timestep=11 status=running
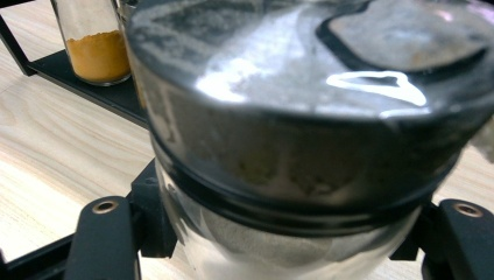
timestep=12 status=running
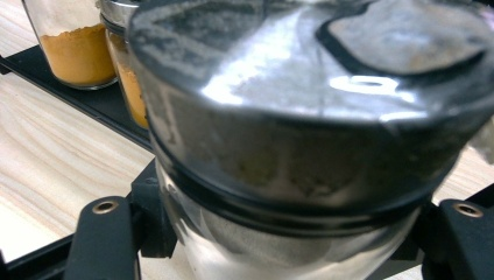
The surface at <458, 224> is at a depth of 6.1 cm.
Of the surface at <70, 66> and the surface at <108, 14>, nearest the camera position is the surface at <108, 14>.
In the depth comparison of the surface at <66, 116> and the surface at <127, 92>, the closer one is the surface at <127, 92>.
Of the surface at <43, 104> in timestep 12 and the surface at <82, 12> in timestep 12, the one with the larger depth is the surface at <43, 104> in timestep 12.
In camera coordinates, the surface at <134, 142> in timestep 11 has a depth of 24.7 cm.
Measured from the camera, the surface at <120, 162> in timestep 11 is 22.9 cm away.
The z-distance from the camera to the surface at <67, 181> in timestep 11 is 21.2 cm.
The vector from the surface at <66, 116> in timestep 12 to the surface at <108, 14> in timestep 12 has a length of 13.1 cm.
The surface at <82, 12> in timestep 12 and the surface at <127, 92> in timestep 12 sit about 8.0 cm from each other.
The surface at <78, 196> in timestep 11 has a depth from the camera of 20.3 cm.
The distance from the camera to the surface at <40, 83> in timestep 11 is 29.9 cm.
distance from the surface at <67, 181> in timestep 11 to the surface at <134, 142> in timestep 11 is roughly 6.3 cm
